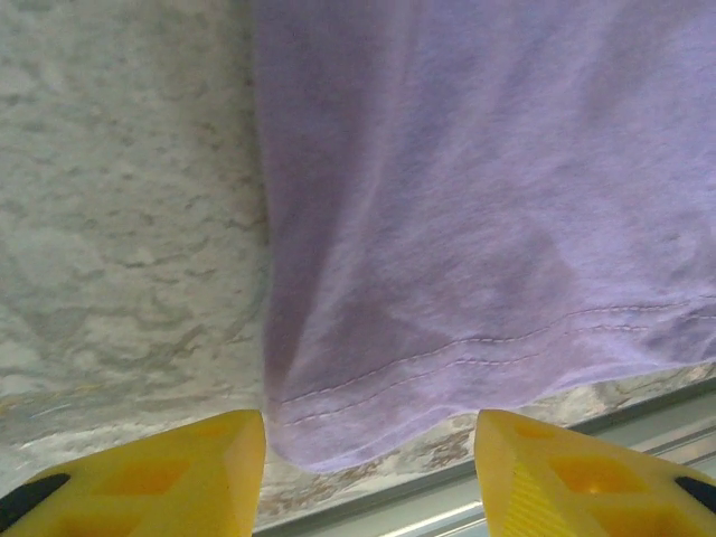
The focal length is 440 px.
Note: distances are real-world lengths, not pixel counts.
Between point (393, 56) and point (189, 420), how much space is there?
0.291 feet

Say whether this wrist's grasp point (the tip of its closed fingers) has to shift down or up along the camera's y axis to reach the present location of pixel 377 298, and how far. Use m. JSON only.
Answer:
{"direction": "up", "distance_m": 0.029}

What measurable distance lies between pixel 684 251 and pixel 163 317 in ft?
0.44

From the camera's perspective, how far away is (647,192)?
106 mm

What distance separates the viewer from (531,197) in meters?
0.10

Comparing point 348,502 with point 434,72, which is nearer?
point 434,72

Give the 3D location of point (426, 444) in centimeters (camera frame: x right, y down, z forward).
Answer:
(2.0, 5.6, 13.9)

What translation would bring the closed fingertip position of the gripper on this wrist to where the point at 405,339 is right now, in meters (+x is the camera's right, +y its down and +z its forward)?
(0.009, -0.018, 0.014)

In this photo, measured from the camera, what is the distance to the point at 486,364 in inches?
4.68

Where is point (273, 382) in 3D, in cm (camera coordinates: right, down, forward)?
(-2.1, 2.6, 10.1)

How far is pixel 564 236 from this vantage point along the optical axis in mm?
106

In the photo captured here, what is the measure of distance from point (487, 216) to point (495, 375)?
49 millimetres

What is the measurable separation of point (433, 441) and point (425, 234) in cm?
7.8

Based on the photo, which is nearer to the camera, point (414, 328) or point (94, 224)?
point (94, 224)

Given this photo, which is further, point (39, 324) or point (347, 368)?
point (347, 368)

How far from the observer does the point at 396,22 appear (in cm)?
6.7

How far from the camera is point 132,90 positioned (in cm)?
6.4

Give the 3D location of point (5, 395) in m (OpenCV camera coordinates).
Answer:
(-0.069, 0.024, 0.084)

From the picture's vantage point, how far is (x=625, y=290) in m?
0.12

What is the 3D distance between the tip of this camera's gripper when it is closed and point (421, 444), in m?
0.05

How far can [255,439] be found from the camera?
8.7cm

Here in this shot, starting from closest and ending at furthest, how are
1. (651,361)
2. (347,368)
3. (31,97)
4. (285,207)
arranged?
1. (31,97)
2. (285,207)
3. (347,368)
4. (651,361)

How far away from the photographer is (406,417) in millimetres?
118

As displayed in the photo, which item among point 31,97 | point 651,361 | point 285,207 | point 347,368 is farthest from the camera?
point 651,361

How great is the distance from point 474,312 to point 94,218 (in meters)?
0.08

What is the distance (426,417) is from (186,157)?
0.302 feet

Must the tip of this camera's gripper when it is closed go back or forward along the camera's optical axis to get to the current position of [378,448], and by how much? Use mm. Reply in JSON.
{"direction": "forward", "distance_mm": 29}
